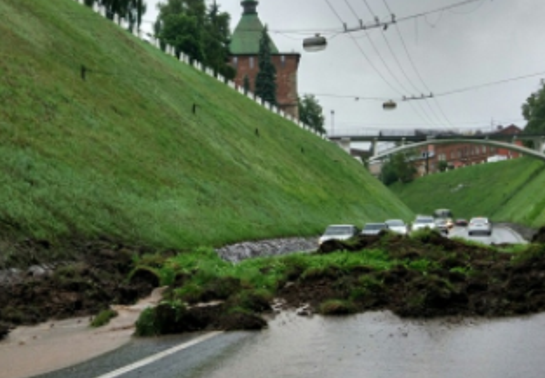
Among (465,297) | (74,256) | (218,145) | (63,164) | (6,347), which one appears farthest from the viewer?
(218,145)

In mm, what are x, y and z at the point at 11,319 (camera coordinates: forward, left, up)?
(15327, 4798, -2391)

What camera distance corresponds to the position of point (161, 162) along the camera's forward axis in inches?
1504

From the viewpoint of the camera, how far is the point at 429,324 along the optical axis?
13135mm

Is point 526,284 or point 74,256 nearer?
point 526,284

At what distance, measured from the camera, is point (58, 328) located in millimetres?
14962

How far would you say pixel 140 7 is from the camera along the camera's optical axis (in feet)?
255

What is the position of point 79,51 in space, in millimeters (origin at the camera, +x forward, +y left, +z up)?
(43849, 10312, 7329)

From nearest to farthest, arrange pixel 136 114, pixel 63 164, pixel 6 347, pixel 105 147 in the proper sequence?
pixel 6 347
pixel 63 164
pixel 105 147
pixel 136 114

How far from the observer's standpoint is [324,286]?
1685cm

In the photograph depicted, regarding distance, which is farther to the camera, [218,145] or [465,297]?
[218,145]

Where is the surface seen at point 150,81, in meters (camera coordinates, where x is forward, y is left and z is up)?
(51.56, 7.60, 6.73)

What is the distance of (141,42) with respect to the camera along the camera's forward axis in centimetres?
6487

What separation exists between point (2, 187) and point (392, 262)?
10.6 m

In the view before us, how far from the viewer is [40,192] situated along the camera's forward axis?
2414 centimetres

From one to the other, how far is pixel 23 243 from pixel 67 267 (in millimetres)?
1797

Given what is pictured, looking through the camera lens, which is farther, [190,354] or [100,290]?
[100,290]

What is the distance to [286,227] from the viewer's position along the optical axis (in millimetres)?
45833

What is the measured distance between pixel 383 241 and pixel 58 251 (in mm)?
8603

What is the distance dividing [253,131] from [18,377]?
181ft

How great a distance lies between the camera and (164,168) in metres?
38.0

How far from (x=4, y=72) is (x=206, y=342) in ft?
72.8

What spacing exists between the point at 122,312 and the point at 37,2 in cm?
3471
